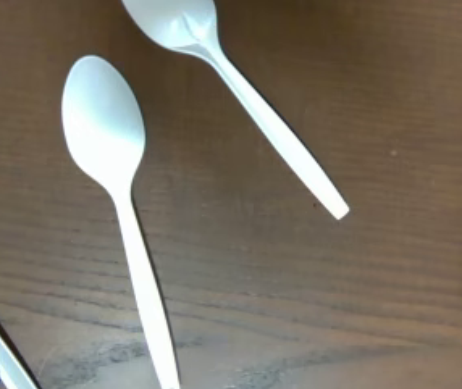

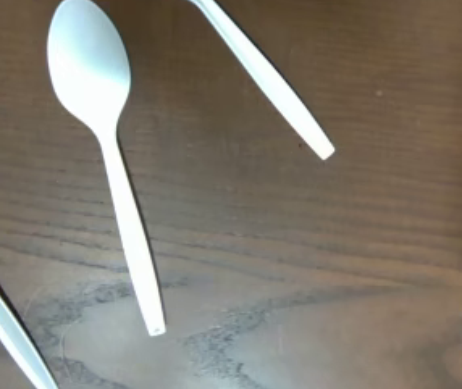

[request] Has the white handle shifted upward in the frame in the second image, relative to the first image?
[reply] Yes.
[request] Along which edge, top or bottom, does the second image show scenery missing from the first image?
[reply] Bottom.
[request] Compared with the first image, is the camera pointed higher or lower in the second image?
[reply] Lower.
